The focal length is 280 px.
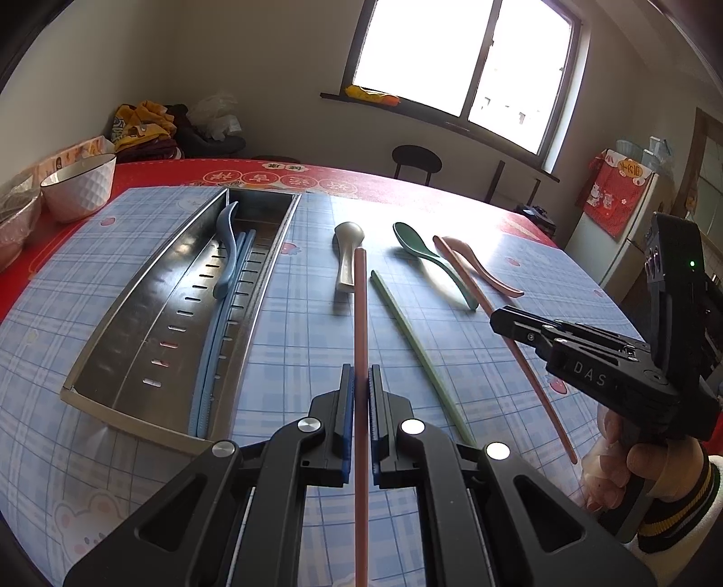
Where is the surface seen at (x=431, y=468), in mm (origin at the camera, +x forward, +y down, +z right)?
(61, 43, 19)

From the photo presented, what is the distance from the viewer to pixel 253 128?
1022 mm

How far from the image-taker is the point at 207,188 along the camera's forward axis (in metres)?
0.37

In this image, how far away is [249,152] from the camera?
1088 mm

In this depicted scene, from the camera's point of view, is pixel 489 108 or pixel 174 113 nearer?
pixel 174 113

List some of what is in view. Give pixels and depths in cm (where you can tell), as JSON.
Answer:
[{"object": "white bowl", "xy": [79, 185]}, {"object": "steel tray", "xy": [136, 325], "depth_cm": 14.0}, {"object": "blue spoon", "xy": [226, 225], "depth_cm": 23.6}]

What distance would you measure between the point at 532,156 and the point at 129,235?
6.647ft

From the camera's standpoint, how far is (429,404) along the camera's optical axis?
0.17 m

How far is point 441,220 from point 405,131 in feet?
3.17

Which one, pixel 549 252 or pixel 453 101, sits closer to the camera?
pixel 549 252

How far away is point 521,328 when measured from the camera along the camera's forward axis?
160mm

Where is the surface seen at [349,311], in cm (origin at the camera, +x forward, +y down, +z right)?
(22.5, 0.9, -0.8)

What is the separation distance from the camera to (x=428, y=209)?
495 mm

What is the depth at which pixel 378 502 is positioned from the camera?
11.5cm

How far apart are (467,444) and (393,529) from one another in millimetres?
72

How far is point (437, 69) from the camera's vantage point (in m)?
1.05

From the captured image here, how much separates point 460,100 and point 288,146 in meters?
0.98

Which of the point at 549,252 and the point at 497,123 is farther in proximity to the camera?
the point at 497,123
